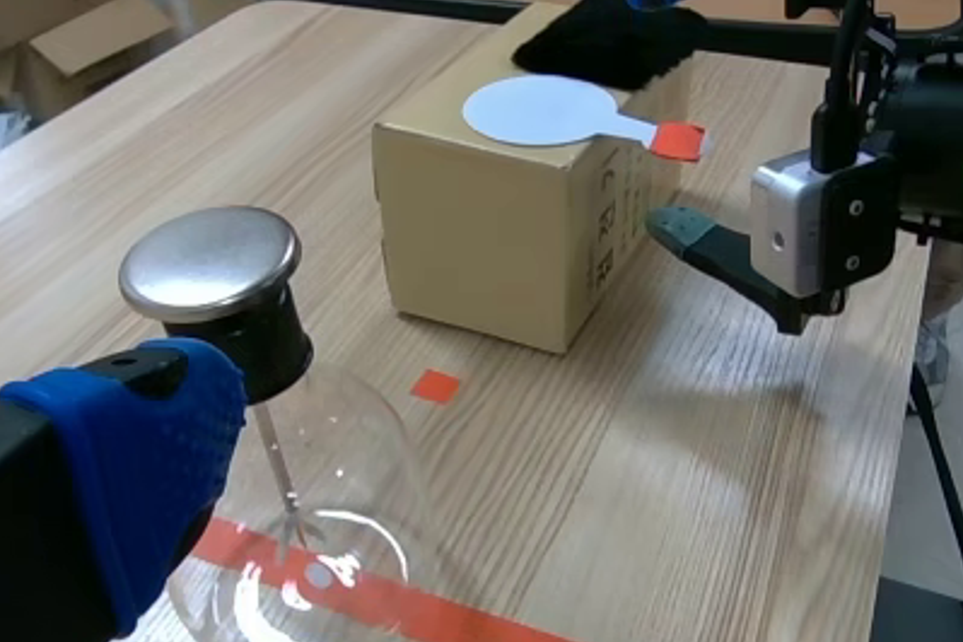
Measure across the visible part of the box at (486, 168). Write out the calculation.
Real size: about 13.2 cm
Endpoints: (425, 86), (591, 309)
Size in pixels = sqrt((591 - 425)^2 + (309 - 86)^2) = 278 px
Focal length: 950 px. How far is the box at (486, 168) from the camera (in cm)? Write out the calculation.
Distance from the camera = focal length * real size / size in pixels = 950 * 13.2 / 278 = 45.1 cm
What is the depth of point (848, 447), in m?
0.410
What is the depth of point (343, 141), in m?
0.636
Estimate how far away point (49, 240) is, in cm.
54.8
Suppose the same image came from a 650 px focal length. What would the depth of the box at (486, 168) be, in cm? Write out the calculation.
Distance from the camera = focal length * real size / size in pixels = 650 * 13.2 / 278 = 30.9 cm
